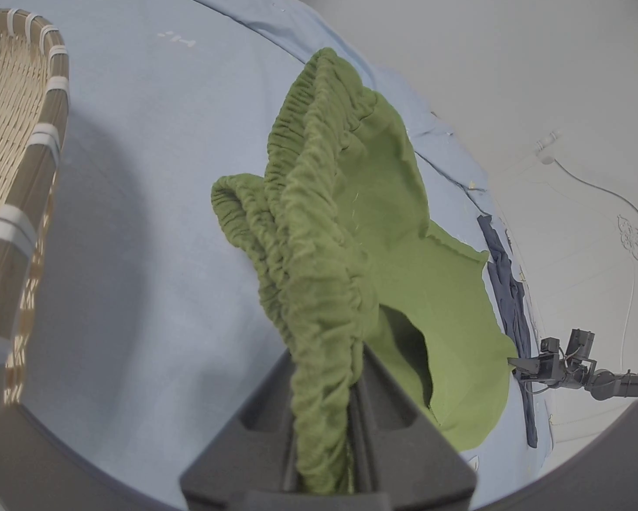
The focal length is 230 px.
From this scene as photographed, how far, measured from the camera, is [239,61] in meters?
0.226

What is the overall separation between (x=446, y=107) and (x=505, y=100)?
1.487 feet

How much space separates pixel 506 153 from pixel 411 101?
105.3 cm

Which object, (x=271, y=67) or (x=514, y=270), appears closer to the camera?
(x=271, y=67)

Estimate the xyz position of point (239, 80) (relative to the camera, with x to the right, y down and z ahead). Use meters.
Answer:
(-0.096, -0.204, 0.211)

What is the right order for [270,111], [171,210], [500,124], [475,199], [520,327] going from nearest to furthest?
1. [171,210]
2. [270,111]
3. [520,327]
4. [475,199]
5. [500,124]

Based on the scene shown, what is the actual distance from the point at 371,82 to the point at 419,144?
0.192 metres

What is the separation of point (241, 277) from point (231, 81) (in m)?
0.223

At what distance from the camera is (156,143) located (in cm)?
13.1

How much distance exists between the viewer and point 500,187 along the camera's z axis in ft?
3.337

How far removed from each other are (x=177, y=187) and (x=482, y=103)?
1.843 meters

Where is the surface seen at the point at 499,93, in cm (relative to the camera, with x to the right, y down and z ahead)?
(121.1, -104.5, 100.0)

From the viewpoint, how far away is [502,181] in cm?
101.7

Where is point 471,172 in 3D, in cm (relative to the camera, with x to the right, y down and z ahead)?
(53.0, -27.4, 64.7)

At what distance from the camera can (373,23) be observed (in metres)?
0.849

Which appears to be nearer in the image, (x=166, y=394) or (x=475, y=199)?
(x=166, y=394)

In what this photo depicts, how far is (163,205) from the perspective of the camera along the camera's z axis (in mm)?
124

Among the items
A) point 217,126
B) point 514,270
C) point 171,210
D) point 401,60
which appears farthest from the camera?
point 401,60

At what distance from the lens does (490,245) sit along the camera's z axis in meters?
0.595

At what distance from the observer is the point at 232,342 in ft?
0.404

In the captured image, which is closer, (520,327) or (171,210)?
(171,210)

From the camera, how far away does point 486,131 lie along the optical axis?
4.011ft

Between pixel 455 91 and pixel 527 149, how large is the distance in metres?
0.593
